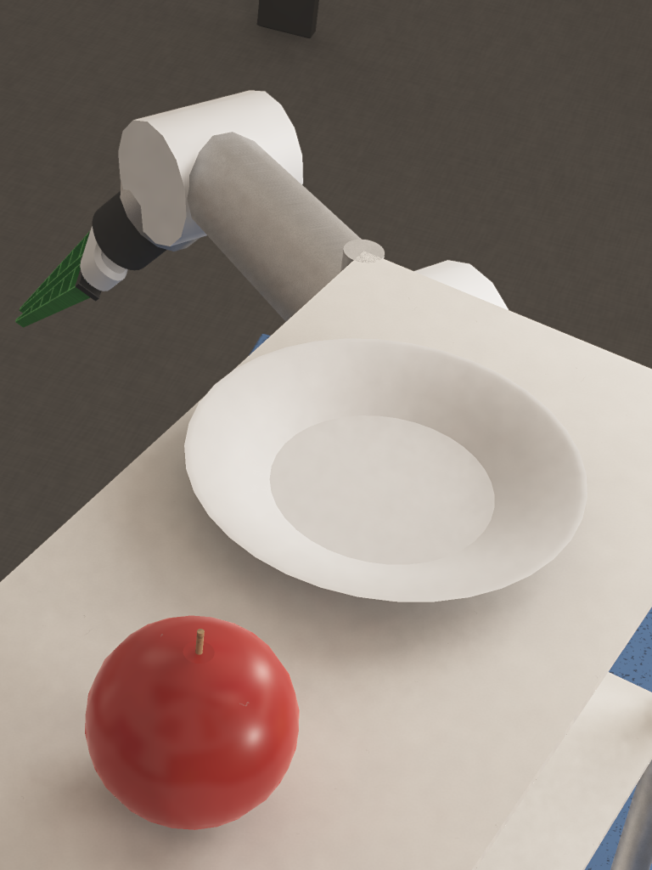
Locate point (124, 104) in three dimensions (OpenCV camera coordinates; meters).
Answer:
(-0.404, -0.661, 3.929)

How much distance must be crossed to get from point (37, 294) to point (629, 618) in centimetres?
104.8

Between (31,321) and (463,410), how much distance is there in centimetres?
93.4

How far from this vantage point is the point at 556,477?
0.86 metres

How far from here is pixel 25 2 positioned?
4.22 m

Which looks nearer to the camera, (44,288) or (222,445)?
(222,445)

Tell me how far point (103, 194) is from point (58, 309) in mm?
1972

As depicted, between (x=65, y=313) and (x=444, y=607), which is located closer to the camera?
(x=444, y=607)

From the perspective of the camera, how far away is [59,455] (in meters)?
3.08

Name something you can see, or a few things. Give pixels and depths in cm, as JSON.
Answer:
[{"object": "plate", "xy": [385, 470], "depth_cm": 86.9}]

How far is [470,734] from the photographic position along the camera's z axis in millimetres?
757

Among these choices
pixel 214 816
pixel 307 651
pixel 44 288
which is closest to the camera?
pixel 214 816

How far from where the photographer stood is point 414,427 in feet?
2.93

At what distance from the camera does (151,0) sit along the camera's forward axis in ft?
14.06

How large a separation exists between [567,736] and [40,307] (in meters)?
0.85

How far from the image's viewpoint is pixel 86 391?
3209 millimetres

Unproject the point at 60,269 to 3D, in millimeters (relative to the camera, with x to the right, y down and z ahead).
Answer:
(-238, -148, 1758)

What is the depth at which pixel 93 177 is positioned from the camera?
370.8 centimetres
